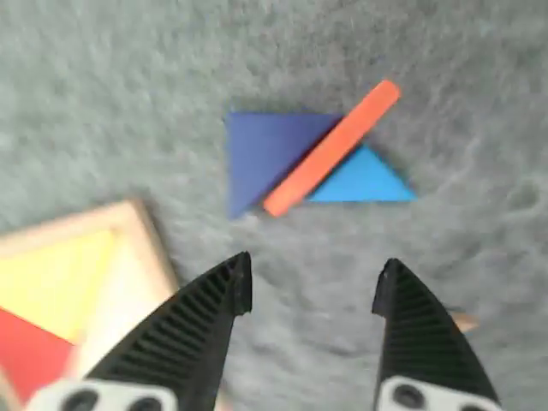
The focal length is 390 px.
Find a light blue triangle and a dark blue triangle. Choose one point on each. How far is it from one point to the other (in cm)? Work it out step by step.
Light blue triangle: pixel (363, 179), depth ≈ 16.8 cm
Dark blue triangle: pixel (256, 154), depth ≈ 17.1 cm
Difference across the image ≈ 4.8 cm
Depth difference = 17.1 − 16.8 = 0.3 cm
Total distance = √(difference across the image² + depth difference²) = √(4.8² + 0.3²) = 4.8 cm
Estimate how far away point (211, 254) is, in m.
0.197
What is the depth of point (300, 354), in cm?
20.7
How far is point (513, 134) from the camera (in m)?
0.160
